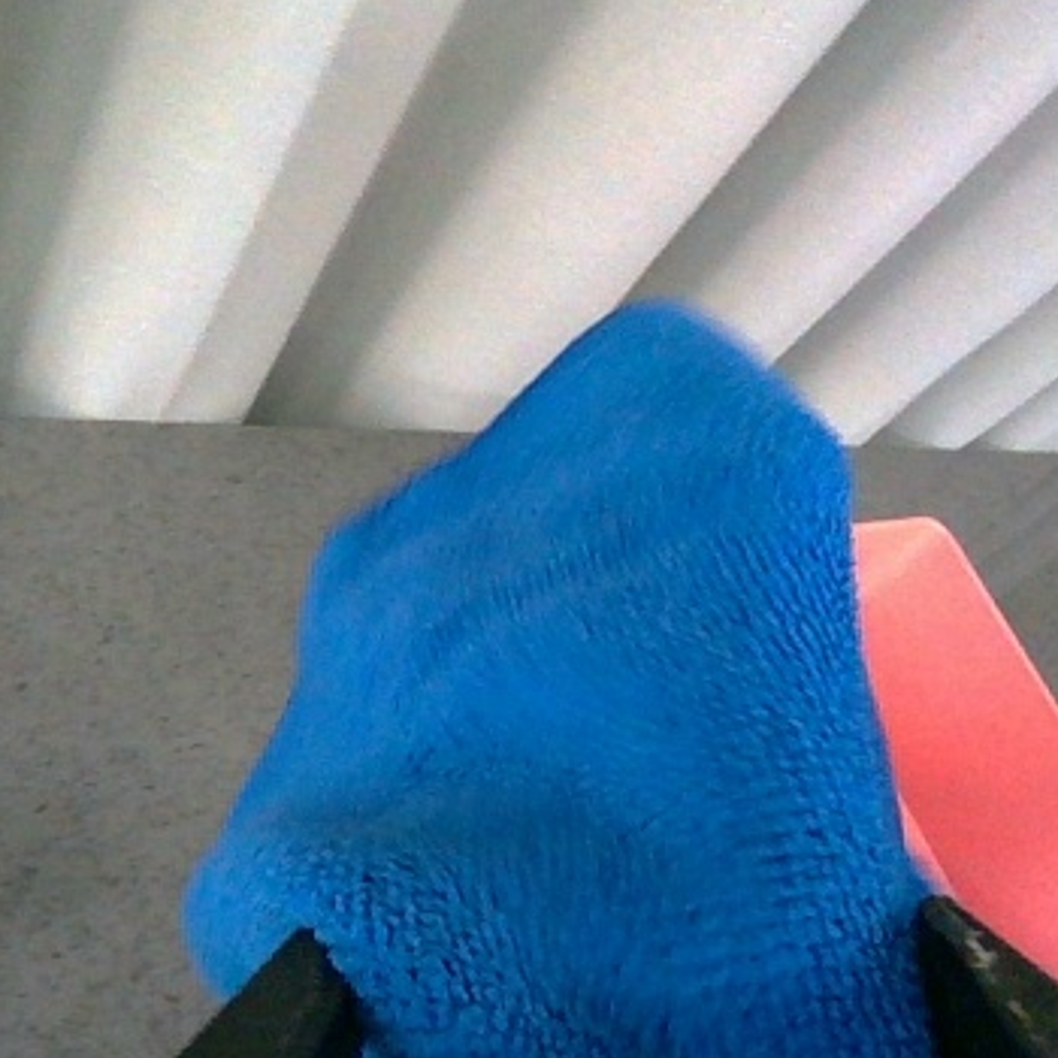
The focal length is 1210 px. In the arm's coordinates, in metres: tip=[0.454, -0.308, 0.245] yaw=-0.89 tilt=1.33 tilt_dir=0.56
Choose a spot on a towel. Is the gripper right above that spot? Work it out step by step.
Towel: at (600, 856)
Where the gripper would land: (612, 943)
Offset right in the picture ≈ -0.004 m
Offset up in the picture ≈ 0.005 m
Picture right, in the arm's axes = (cos(yaw), sin(yaw)) = (cos(-0.89), sin(-0.89)) = (0.629, -0.777)
Picture up, in the arm's axes = (-sin(yaw), cos(yaw)) = (0.777, 0.629)
Move = offset right × picture right + offset up × picture up = -0.004 × (0.629, -0.777) + 0.005 × (0.777, 0.629) = (0.001, 0.006) m
New position = tip + move = (0.454, -0.308) + (0.001, 0.006) = (0.455, -0.302) m
Length of the move = √(0.001² + 0.006²) = 0.006 m
Lined up (within 0.02 m)? 0.006 < 0.02, so yes
